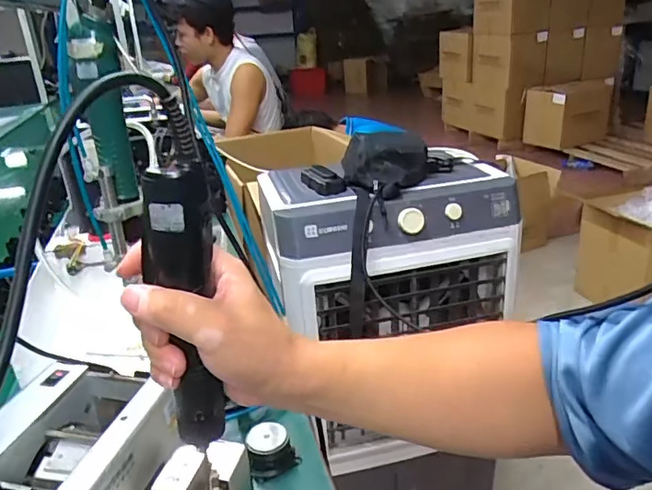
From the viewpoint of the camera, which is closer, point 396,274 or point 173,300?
point 173,300

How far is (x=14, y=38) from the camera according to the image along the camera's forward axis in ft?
7.938

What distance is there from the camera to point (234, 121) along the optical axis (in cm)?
178.3

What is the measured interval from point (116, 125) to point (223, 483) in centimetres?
34.2

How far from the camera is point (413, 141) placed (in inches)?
35.90

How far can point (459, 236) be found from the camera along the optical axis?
0.841 metres

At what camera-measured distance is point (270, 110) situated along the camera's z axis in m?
1.746

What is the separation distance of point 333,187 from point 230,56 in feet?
2.963

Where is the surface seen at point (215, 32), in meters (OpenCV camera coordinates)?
(-0.326, -0.629, 1.555)

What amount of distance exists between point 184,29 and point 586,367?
57.34 inches

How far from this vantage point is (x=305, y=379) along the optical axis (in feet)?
1.157

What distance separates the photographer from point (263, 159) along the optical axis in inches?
66.97

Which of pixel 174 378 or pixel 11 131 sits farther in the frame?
pixel 11 131

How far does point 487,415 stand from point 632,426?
0.096m

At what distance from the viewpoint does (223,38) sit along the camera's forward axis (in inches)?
61.89

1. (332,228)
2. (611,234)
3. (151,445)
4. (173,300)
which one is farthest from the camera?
(611,234)

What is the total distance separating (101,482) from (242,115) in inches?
60.42

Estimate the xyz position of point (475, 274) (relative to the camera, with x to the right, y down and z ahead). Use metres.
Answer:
(0.260, 0.050, 0.912)

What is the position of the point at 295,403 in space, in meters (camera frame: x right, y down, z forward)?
(-0.021, 0.111, 0.365)

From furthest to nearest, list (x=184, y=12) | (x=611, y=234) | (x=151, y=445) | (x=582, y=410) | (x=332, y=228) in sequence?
(x=611, y=234), (x=184, y=12), (x=332, y=228), (x=151, y=445), (x=582, y=410)

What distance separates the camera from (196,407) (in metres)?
0.358

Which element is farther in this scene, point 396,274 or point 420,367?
point 396,274

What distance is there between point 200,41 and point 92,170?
115.4 centimetres
